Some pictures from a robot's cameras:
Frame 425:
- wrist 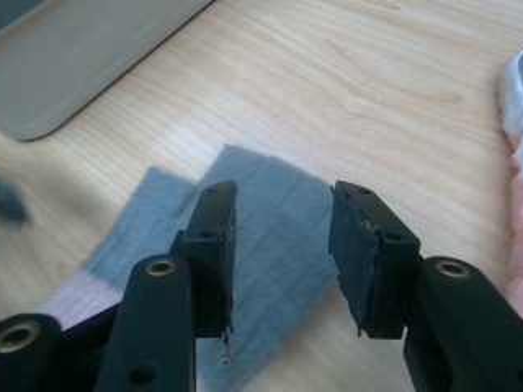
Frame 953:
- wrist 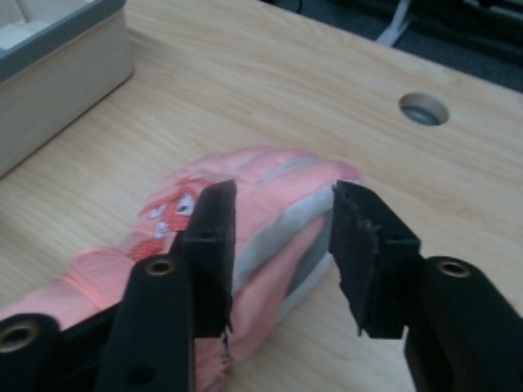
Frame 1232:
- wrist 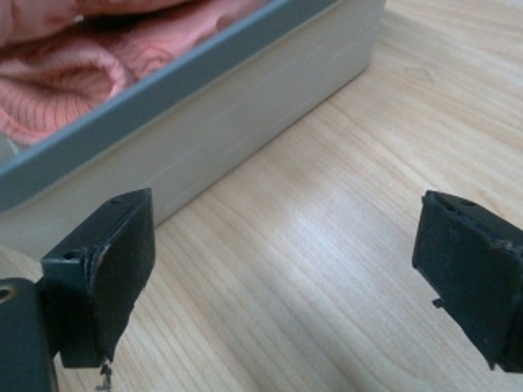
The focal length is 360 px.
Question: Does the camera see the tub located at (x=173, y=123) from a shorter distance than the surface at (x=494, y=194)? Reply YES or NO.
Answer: YES.

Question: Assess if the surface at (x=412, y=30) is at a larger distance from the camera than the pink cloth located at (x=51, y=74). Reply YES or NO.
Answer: YES.

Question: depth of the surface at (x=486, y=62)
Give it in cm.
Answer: 24.0

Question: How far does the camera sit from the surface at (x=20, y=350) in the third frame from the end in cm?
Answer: 5.5

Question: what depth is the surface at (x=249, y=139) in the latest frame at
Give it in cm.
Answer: 19.7

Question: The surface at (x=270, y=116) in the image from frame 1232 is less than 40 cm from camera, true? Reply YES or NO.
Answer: YES.

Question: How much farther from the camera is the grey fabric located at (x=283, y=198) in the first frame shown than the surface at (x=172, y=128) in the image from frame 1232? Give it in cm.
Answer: 3.5

